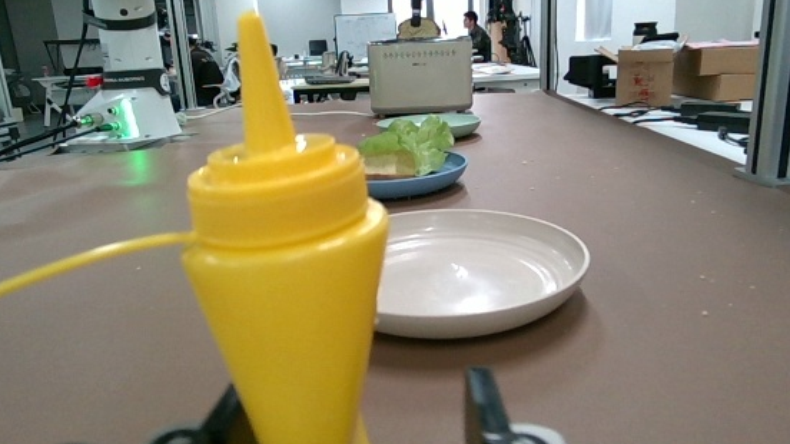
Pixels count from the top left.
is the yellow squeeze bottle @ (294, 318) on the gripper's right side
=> No.
